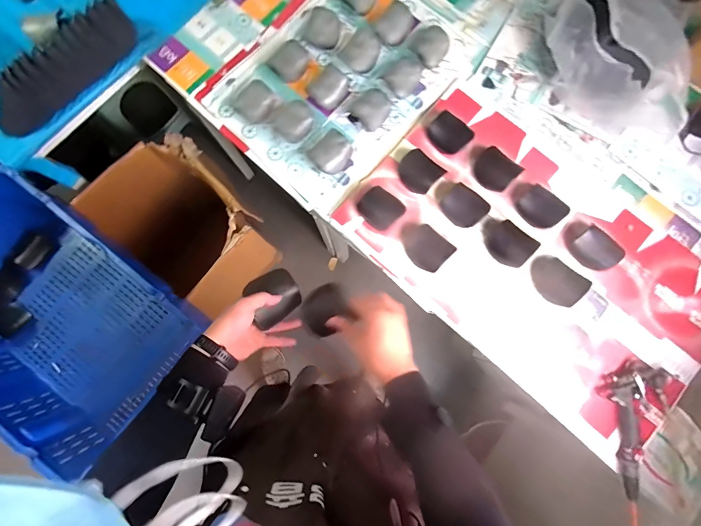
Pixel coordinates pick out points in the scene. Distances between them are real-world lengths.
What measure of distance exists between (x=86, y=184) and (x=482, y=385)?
1776 millimetres

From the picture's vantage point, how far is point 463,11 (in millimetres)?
896

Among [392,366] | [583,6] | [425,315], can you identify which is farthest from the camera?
[425,315]

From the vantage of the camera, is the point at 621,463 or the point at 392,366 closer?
the point at 392,366

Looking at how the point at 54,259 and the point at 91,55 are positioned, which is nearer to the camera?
the point at 91,55

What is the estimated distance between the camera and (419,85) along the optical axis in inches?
32.86

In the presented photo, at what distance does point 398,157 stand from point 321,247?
3.293ft

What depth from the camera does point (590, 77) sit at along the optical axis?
0.719 metres

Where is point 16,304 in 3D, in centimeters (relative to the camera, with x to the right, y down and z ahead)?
(-90.7, 11.3, 93.0)

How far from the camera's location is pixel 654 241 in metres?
0.768

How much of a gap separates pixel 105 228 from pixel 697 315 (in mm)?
1574

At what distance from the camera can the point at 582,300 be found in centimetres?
74.7

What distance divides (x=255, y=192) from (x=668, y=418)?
61.59 inches

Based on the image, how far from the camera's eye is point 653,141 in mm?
810

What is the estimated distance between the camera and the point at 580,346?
72.6cm

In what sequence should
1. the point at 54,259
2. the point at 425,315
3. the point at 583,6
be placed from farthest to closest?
the point at 425,315
the point at 54,259
the point at 583,6

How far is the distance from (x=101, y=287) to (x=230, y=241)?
38.4cm

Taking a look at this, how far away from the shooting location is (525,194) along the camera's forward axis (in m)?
0.763

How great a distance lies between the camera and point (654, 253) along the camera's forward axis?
2.510ft

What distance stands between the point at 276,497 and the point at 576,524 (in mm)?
1579

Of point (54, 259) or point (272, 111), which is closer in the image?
point (272, 111)

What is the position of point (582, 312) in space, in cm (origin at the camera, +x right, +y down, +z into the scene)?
(50.2, 10.6, 74.4)

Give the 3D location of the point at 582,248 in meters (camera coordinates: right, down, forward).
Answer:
(0.502, -0.032, 0.743)
